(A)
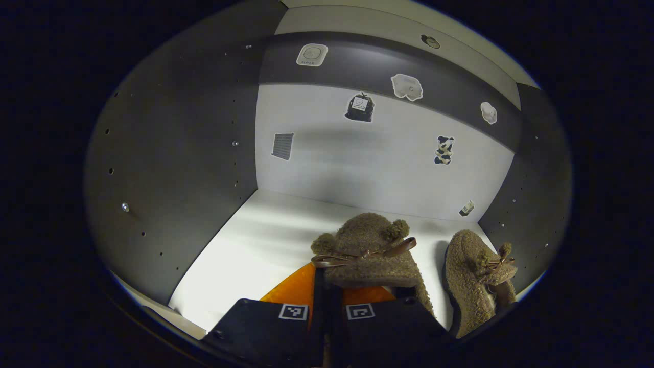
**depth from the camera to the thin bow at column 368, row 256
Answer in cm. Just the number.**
10.2

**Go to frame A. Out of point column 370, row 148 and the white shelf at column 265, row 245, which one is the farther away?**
point column 370, row 148

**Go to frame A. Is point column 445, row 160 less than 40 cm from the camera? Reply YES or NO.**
YES

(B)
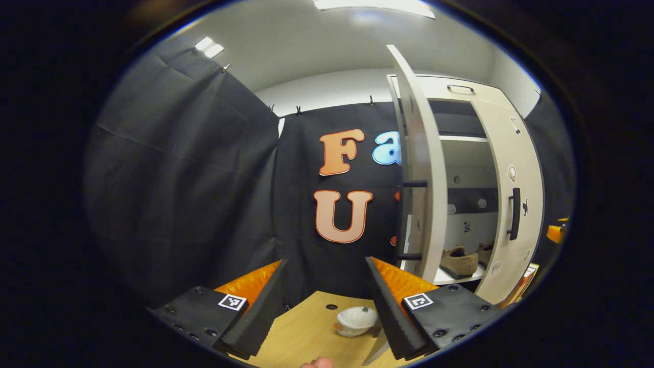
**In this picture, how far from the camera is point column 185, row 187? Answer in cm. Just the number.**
44.0

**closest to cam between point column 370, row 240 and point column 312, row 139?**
point column 370, row 240

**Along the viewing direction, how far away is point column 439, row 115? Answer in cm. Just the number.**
44.7

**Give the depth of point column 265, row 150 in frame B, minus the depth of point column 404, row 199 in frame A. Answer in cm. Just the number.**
67.2

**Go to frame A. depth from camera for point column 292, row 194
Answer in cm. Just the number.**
28.1

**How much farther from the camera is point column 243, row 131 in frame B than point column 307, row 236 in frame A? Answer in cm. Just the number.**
54.1

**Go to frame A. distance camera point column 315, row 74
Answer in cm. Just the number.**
16.3

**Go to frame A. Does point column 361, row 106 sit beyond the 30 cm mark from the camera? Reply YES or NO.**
NO

